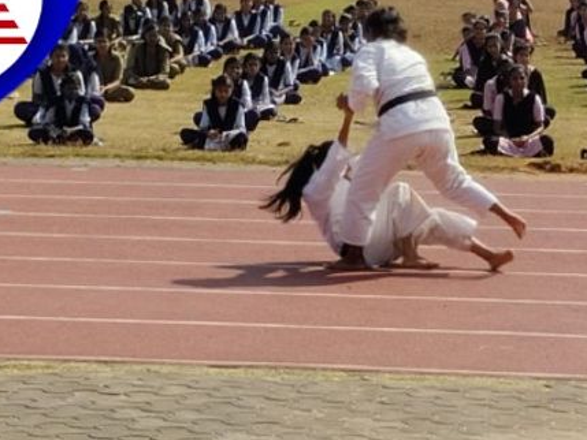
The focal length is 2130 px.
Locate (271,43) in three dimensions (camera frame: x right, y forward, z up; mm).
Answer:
(-258, 25089, 2090)

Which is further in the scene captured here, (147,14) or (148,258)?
(147,14)

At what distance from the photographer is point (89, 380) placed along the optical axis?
9264 millimetres

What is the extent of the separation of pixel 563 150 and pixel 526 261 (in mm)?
6698

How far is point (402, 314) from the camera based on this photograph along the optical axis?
436 inches

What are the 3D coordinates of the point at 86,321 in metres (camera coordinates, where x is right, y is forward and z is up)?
(-1.04, 10.77, -0.51)

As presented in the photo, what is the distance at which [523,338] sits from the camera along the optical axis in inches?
413

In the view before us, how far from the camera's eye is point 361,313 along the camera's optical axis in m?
11.1

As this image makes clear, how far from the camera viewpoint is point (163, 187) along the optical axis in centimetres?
1604

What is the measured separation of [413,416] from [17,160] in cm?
951

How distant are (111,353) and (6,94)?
14551mm

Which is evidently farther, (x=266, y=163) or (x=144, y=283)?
(x=266, y=163)

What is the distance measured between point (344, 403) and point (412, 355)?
125 centimetres

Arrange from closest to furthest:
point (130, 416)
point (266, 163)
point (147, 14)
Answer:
1. point (130, 416)
2. point (266, 163)
3. point (147, 14)

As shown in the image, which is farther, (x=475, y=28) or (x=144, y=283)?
(x=475, y=28)

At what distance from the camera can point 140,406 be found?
8.71m

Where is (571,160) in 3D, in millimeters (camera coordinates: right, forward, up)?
(2374, 18100, 509)

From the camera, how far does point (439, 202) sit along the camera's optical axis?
15.5 metres

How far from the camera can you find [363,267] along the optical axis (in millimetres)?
12388

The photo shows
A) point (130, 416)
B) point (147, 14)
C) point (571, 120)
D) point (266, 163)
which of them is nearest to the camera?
point (130, 416)

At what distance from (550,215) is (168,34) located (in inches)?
567

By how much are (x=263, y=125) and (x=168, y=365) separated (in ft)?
39.7

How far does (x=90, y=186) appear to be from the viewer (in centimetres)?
1603
